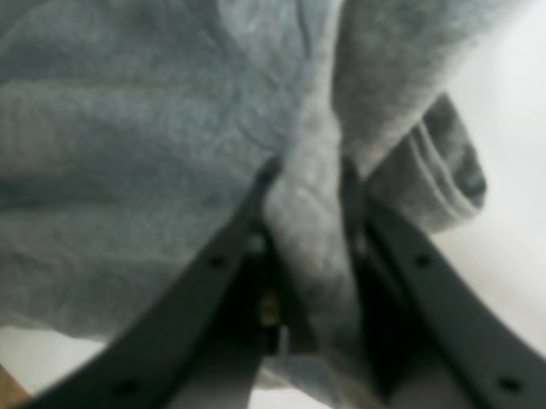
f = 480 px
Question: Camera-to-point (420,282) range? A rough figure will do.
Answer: 8 centimetres

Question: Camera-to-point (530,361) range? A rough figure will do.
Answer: 6 centimetres

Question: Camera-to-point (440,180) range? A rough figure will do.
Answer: 11 centimetres

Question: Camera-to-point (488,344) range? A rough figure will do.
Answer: 6 centimetres

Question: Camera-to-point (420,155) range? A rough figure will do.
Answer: 11 centimetres

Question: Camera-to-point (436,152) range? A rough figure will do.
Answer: 11 centimetres

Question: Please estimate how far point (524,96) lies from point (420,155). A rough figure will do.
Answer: 3 centimetres

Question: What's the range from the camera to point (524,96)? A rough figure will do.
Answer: 11 centimetres

